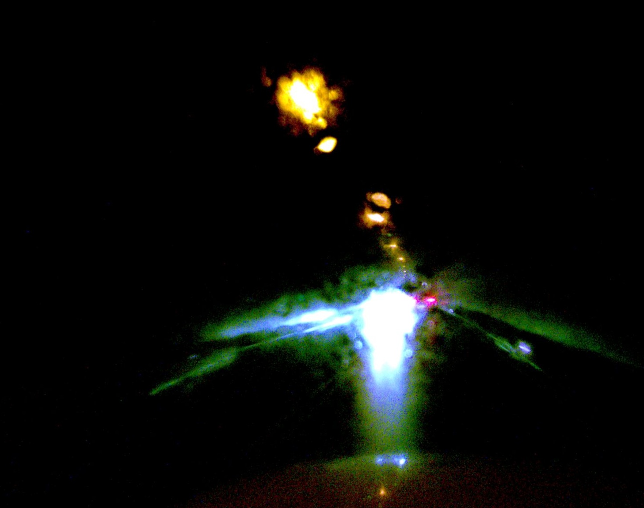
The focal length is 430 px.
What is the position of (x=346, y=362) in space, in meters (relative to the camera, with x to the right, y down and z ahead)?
(0.52, 2.37, 9.52)

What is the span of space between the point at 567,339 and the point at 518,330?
13.8 ft

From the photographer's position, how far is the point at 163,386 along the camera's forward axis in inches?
169

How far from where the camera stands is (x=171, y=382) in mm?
4470

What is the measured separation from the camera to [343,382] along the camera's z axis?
7492 mm

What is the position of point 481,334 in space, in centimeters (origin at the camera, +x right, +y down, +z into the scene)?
(532, 270, 1379)

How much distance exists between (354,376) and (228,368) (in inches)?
135

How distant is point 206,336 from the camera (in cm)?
485

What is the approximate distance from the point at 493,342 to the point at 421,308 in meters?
17.4

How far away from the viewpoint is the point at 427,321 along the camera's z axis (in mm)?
28483

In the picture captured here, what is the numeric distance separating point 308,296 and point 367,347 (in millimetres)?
13580

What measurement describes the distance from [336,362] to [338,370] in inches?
9.3

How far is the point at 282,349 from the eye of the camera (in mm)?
6625

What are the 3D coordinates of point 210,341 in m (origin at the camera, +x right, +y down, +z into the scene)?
(-1.16, 0.93, 4.89)

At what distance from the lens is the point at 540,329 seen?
11605 mm

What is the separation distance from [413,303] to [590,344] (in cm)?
2105

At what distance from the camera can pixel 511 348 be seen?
9181mm

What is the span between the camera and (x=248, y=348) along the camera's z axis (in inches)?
241
